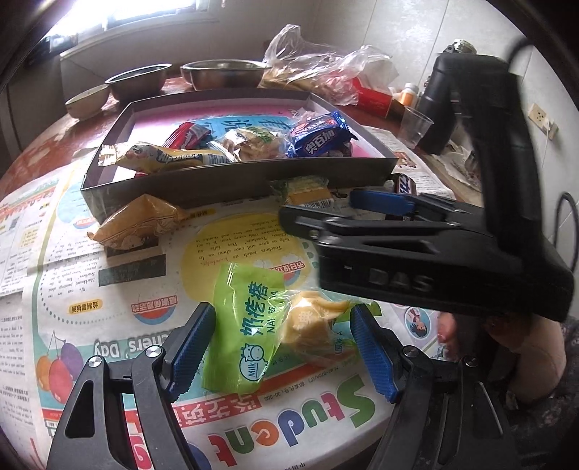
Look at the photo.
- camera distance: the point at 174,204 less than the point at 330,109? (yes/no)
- Yes.
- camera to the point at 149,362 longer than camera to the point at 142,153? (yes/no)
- No.
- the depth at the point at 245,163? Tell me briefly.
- About 147 mm from the camera.
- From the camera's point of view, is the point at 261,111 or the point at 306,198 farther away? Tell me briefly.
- It's the point at 261,111.
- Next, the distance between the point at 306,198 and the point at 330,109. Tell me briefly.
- Estimated: 232 mm.
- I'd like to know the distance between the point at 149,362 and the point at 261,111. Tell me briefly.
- 339 mm or so.
